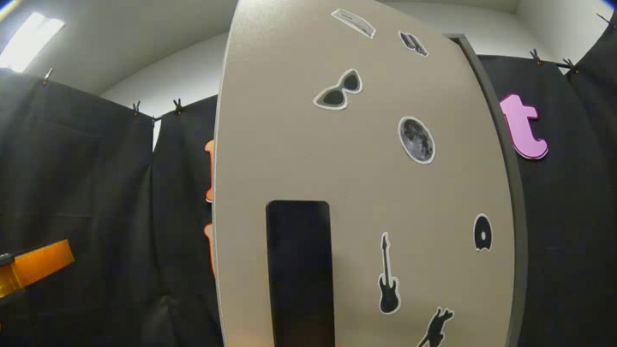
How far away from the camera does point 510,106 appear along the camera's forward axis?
2.484 feet

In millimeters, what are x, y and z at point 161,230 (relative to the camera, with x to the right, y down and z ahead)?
(-628, 247, 1025)

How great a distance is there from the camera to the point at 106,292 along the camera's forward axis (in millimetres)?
758

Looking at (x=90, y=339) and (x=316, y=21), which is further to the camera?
(x=90, y=339)

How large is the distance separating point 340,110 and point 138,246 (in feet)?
3.61

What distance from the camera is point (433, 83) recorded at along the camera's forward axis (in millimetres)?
267

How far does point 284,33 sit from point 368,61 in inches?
3.13

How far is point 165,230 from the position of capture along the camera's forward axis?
101.9 cm

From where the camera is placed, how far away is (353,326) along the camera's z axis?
14.7cm

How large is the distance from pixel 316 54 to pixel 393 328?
0.25m

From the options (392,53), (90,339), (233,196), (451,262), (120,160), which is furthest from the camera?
(120,160)

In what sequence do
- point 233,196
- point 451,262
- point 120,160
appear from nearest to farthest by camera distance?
point 233,196
point 451,262
point 120,160

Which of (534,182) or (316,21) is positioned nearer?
(316,21)

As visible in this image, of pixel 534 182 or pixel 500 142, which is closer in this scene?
pixel 500 142

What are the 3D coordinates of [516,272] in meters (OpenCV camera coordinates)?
(0.252, 0.117, 0.239)

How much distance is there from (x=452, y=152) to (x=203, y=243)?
963 mm

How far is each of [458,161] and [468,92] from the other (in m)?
0.14

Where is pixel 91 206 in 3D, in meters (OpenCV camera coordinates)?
(-0.845, 0.091, 0.820)

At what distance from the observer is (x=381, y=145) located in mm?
205

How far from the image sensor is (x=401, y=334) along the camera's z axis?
0.16m

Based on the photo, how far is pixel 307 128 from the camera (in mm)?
182

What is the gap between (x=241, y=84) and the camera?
0.17 meters

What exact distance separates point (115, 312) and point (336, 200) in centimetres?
112.1
